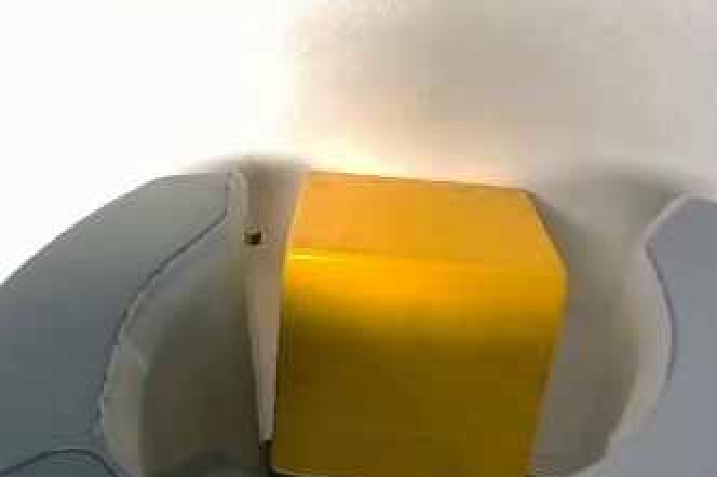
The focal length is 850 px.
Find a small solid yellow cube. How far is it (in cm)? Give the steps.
Location: (417, 333)
Edge pixels: (277, 338), (553, 354)
Span in pixels = √((553 − 277)² + (354 − 338)²) = 276 px
Real span ≈ 3.8 cm
Depth = focal length × real span / span in pixels = 850 × 3.8 / 276 = 11.7 cm
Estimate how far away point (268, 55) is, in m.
0.15
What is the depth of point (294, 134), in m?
0.16
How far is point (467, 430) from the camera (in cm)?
12.2
